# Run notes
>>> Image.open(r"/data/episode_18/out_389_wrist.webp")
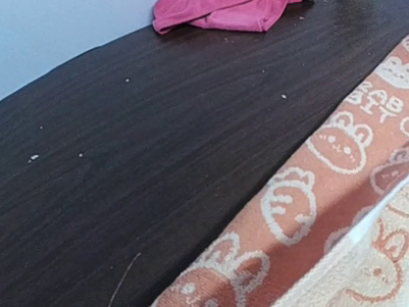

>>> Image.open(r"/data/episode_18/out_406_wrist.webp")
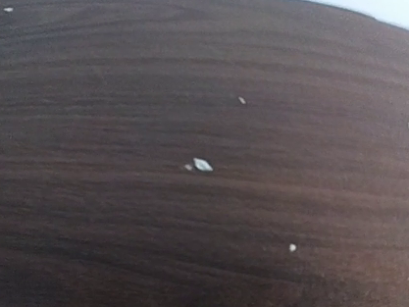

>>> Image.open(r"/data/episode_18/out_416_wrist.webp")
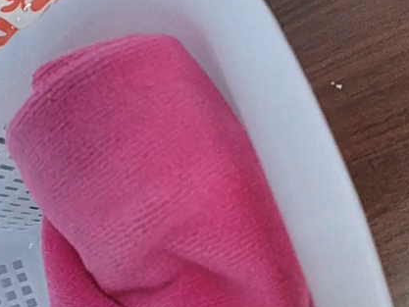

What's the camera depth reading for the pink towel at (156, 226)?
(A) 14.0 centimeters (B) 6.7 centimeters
B
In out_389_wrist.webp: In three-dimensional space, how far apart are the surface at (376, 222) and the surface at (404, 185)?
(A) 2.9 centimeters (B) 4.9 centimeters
B
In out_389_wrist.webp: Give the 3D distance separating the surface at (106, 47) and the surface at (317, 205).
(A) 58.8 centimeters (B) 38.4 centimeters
B
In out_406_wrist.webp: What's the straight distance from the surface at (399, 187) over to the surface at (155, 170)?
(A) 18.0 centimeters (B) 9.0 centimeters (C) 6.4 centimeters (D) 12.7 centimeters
D
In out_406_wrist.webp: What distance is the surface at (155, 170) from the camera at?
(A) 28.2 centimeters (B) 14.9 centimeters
B
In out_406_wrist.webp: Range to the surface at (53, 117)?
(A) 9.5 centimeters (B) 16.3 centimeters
B
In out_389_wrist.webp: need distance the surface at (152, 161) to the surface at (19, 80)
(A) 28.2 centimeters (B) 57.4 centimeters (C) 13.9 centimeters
A
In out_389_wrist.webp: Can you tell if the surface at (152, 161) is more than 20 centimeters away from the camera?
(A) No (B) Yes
B
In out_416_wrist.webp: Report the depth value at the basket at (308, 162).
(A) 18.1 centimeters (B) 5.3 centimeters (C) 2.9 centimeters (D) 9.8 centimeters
B
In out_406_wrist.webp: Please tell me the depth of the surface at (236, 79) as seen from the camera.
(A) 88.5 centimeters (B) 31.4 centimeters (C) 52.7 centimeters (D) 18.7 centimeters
D
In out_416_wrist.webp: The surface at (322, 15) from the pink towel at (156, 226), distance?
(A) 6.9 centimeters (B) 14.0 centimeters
B
